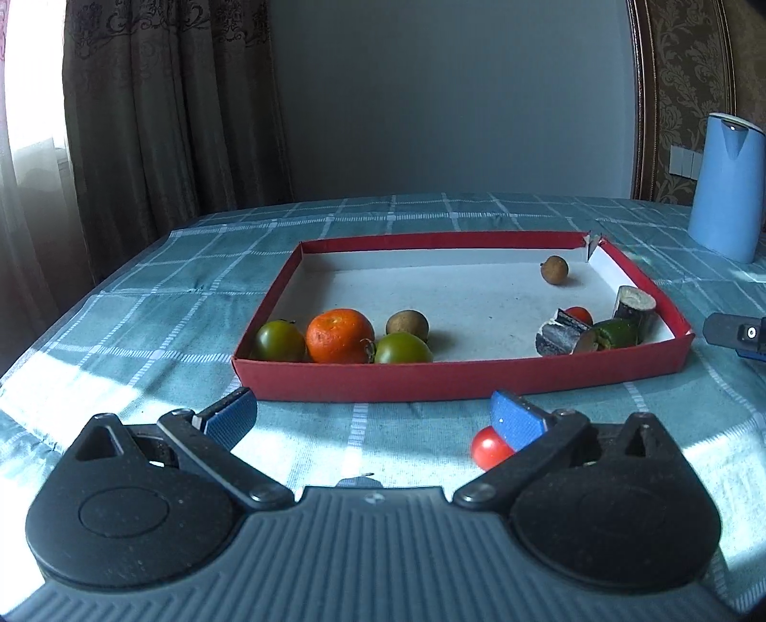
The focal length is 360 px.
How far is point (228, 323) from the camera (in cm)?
29.3
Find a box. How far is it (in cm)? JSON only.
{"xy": [482, 294], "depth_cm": 29.9}
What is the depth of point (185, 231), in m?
0.538
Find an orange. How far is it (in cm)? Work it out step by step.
Pixel: (339, 335)
Edge pixels: (305, 336), (374, 336)
Size in the image = 374 - 305 = 69 px
Physical size ≈ 4.3 cm
Depth = focal length * physical size / size in the image = 360 * 4.3 / 69 = 22.4 cm
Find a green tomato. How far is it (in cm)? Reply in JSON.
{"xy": [280, 342], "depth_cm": 21.9}
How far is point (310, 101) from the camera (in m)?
1.121
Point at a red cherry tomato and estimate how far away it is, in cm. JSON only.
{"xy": [490, 450], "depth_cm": 14.7}
